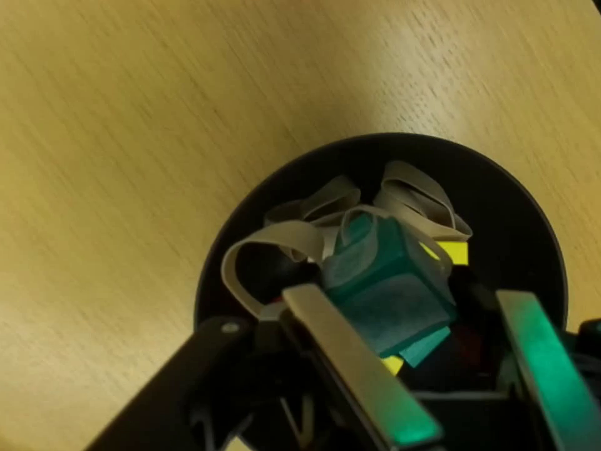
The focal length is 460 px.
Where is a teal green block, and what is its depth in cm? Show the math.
Location: (384, 282)
Endpoints: (349, 240), (428, 334)
Span in the image = √((428 - 349)² + (334 - 240)²) = 123 px
Actual span ≈ 3.9 cm
Distance from the camera = focal length × actual span / span in the image = 460 × 3.9 / 123 = 14.6 cm
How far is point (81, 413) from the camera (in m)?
0.28
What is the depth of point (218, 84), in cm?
25.3
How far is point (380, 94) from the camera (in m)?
0.26
